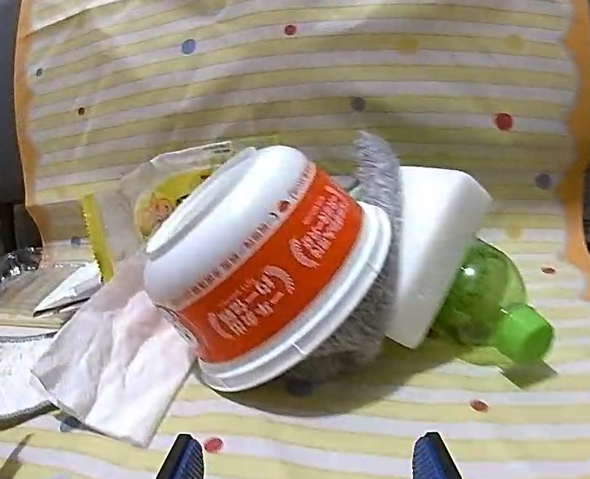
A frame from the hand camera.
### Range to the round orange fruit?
Round orange fruit not found

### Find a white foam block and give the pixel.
<436, 256>

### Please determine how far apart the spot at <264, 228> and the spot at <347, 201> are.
5.9 centimetres

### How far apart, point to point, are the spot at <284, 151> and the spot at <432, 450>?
18.5 centimetres

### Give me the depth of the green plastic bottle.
26.5 centimetres

